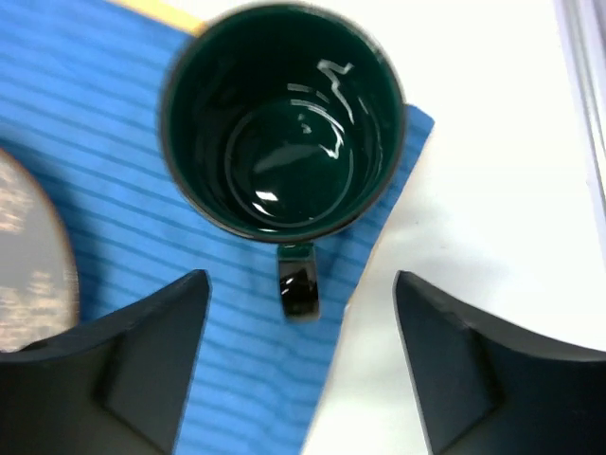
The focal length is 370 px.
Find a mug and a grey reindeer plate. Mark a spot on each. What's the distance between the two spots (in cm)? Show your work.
Mug: pixel (282, 113), depth ≈ 20.3 cm
Grey reindeer plate: pixel (39, 279), depth ≈ 20.4 cm
Difference across the image ≈ 16.2 cm
Depth difference = 20.4 − 20.3 = 0.1 cm
Straight-line distance = √(difference across the image² + depth difference²) = √(16.2² + 0.1²) = 16.2 cm
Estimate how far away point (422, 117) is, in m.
0.209
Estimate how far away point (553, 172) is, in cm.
21.1
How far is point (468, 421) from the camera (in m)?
0.083
